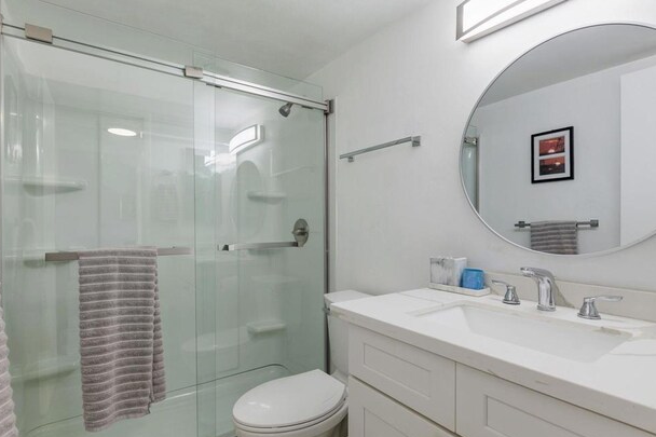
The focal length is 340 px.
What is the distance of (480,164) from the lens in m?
1.34

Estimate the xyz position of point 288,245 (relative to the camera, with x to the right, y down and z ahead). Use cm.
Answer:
(-24, 16, 205)

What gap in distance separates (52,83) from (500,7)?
1.95 meters

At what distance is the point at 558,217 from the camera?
112 cm

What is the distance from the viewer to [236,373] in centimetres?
192

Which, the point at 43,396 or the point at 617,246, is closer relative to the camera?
the point at 617,246

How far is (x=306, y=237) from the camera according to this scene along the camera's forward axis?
83.1 inches

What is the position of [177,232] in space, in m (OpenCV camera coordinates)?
(-0.84, 0.08, 1.90)

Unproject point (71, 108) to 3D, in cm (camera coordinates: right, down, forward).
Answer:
(-124, -53, 165)

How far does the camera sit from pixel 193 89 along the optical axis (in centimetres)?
185

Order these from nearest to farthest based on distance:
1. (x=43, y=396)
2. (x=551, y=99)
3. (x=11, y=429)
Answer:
(x=11, y=429)
(x=551, y=99)
(x=43, y=396)

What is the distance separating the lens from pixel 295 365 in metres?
2.07

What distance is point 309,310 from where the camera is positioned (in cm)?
213

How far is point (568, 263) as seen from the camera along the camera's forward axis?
1082 mm

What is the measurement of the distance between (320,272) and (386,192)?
74cm

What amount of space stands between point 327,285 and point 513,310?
129 centimetres

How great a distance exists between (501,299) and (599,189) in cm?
46

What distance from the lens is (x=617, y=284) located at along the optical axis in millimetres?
976

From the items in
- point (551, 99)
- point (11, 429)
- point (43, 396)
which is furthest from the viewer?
point (43, 396)

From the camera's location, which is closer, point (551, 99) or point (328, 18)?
point (551, 99)

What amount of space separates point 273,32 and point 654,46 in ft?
5.28

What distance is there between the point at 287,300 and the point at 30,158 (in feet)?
4.76

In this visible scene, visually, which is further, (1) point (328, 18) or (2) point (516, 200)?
(1) point (328, 18)
